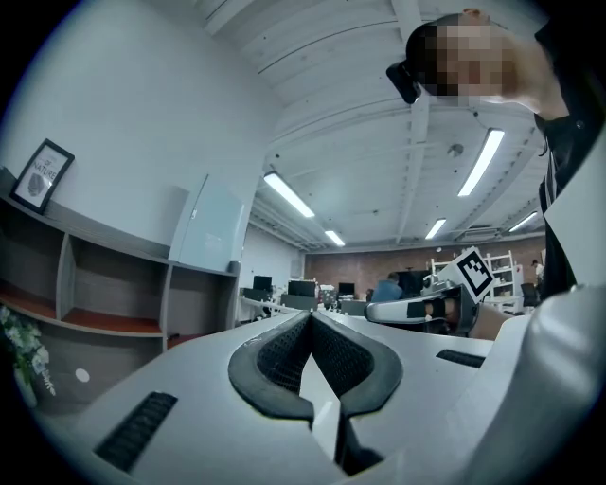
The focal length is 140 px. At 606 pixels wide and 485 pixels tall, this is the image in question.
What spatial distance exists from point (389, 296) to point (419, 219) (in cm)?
262.3

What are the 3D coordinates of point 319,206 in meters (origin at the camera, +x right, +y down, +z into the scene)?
(0.301, -0.785, 3.090)

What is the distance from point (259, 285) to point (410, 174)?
143.41 inches

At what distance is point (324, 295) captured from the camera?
8.543ft

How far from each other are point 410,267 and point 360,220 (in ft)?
8.375

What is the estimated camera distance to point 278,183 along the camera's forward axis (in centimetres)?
177.5

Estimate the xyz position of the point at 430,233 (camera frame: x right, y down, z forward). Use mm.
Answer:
(3126, -203, 2934)

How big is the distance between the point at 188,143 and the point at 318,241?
438.8 cm

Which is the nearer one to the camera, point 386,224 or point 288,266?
point 386,224

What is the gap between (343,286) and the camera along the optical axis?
4.778 m

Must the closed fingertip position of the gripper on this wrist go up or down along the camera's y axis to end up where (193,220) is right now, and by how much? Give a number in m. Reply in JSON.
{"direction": "up", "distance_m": 0.122}

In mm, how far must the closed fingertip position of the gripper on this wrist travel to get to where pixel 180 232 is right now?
478

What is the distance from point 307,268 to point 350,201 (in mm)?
3370

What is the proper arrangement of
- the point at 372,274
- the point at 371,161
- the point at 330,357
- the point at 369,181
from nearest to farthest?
the point at 330,357, the point at 371,161, the point at 369,181, the point at 372,274

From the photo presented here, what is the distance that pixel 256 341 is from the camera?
6.2cm

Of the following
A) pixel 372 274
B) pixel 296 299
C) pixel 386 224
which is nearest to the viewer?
pixel 296 299

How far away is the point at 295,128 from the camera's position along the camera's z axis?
4.614ft

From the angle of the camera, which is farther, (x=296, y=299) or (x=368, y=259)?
(x=368, y=259)

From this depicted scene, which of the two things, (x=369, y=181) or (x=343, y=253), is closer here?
(x=369, y=181)

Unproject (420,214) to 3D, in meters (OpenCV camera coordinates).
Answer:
(2.754, -0.649, 2.867)

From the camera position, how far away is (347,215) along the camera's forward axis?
334.5cm

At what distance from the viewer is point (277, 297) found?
3043 millimetres

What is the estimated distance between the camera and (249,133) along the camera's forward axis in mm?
782

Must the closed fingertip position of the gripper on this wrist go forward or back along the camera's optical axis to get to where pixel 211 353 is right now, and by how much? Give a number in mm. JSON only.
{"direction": "back", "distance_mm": 63}

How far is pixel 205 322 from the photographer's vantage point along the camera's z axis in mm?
490

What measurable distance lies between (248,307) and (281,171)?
135.25 inches

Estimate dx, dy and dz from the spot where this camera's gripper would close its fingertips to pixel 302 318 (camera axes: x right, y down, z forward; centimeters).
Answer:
(-1.0, 0.3, -1.4)
